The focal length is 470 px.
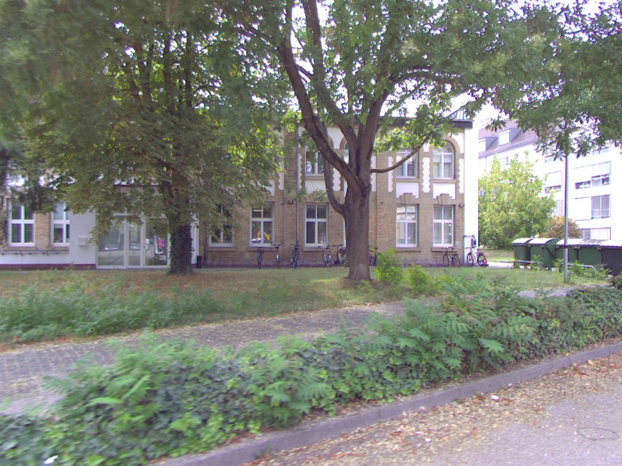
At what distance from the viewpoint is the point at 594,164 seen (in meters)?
46.9

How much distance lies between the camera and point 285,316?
7.48 metres

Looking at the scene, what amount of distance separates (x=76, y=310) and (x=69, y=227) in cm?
1648

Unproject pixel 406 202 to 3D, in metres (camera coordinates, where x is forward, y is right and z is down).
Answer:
(26.42, 5.37, -1.65)

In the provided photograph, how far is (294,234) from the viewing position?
24774mm

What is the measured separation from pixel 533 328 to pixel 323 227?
65.5 ft

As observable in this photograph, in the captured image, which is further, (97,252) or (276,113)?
(97,252)

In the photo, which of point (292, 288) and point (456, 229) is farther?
point (456, 229)

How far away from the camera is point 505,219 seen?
40.1 meters

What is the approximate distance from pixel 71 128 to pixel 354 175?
21.2 feet

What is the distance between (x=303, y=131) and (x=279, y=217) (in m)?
14.9

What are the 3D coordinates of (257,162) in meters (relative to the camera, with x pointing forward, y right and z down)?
(16.95, -1.93, -2.43)

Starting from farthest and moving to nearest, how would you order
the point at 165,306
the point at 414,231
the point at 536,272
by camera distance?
the point at 414,231
the point at 536,272
the point at 165,306

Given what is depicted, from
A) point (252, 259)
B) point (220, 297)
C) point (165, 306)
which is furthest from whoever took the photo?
point (252, 259)

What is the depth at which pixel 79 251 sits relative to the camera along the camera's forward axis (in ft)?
69.8

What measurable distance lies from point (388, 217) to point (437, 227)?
323cm

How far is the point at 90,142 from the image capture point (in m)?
10.4

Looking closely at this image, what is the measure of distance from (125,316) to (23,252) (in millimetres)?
17458

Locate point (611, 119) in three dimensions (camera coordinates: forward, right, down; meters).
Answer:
(6.27, 3.97, -1.44)

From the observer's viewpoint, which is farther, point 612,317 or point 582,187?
point 582,187

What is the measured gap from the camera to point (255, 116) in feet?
17.0

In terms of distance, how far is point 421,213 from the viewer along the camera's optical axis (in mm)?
25829

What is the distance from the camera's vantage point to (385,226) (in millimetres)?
25490
